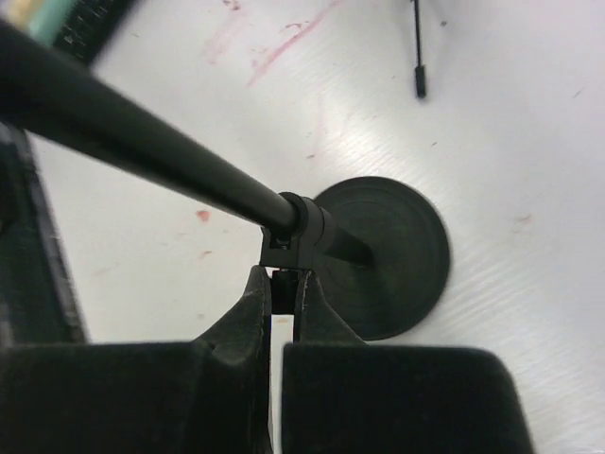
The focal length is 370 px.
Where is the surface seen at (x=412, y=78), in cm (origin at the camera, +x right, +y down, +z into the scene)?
(8.3, -11.6, 28.4)

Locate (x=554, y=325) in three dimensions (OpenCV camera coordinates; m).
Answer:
(0.150, 0.058, 0.221)

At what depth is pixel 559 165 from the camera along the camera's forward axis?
23.8cm

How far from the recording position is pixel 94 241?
0.37 metres

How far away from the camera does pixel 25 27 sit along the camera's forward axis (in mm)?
439

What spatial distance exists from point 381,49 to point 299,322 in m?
0.27

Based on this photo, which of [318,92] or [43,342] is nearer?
[318,92]

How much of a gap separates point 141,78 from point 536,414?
17.54 inches

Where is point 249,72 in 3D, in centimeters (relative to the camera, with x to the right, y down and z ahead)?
(-5.2, -14.4, 34.1)

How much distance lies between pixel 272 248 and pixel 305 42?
0.857ft

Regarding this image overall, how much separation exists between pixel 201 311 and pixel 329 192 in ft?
0.47

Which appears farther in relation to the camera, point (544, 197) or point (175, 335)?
point (175, 335)

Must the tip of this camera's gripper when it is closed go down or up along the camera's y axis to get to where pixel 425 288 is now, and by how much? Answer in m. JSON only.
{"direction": "down", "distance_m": 0.020}

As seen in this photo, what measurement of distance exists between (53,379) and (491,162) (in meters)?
0.27

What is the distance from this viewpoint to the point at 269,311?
0.10 metres

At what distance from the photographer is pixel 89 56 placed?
0.41 m

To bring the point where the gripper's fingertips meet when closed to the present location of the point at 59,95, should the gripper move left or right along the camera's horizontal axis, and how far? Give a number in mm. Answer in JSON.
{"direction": "left", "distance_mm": 24}

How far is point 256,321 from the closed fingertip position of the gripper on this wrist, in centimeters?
5.8

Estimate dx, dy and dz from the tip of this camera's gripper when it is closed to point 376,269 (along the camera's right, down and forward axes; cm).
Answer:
(5.6, 0.8, 11.1)

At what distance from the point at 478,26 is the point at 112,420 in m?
0.33

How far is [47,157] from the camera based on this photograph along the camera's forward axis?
0.42m

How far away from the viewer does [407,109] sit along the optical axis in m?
0.28

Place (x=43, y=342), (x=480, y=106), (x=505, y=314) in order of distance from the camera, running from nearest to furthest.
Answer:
(x=505, y=314) → (x=480, y=106) → (x=43, y=342)

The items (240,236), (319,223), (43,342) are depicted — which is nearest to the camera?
(319,223)

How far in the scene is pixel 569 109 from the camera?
0.24 meters

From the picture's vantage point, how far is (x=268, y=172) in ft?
1.02

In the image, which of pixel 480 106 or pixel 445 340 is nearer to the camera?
pixel 445 340
